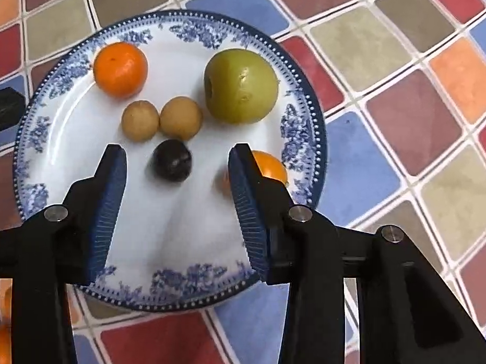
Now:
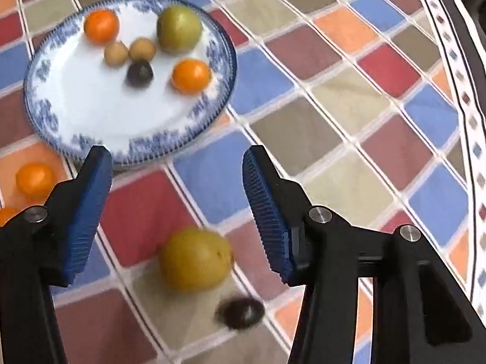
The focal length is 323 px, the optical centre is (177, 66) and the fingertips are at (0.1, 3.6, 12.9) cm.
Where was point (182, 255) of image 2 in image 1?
out of view
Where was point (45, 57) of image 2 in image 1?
[43, 112]
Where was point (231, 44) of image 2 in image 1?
[319, 111]
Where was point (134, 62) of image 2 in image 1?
[167, 139]
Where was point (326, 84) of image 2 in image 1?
[438, 178]
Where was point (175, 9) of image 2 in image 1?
[235, 54]
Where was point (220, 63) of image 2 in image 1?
[301, 150]
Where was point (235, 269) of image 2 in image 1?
out of view
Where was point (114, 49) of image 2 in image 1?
[136, 112]
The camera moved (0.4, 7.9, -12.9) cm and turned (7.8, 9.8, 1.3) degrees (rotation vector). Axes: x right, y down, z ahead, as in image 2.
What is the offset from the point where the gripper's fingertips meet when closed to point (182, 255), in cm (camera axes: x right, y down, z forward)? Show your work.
In image 1: out of view, so can't triangulate
Depth ≈ 17.5 cm
Right of the camera ≈ 0.3 cm
Down from the camera ≈ 11.7 cm
Offset = (right, down, depth) - fingertips = (0.3, 11.7, 17.5) - (0.1, 3.6, 12.9) = (0.2, 8.1, 4.6) cm
Would closing now pinch that exact spot? no
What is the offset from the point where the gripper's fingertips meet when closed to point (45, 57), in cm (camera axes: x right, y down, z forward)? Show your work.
In image 1: (43, 112)
Lens distortion: large, but it has little effect on this depth
With the camera's turn undone = (43, 112) rotated by (-7.8, -9.8, -1.3) degrees = (-31, 169)
Parallax in y = 169 - 57 = 112 px
Pixels from centre = 169 - 66 = 103 px
Depth = (focal length · move down - pixels from centre · move ahead) / parallax = (323 · 7.9 - 103 · (-12.9)) / 112 = (2551.7 - (-1328.7)) / 112 = 3880.4 / 112 = 34.6 cm
Right of the camera ≈ -15.0 cm
Down from the camera ≈ -1.1 cm
Offset = (right, down, depth) - fingertips = (-15.0, -1.1, 34.6) - (0.1, 3.6, 12.9) = (-15.1, -4.7, 21.7) cm
Would closing now pinch that exact spot? no
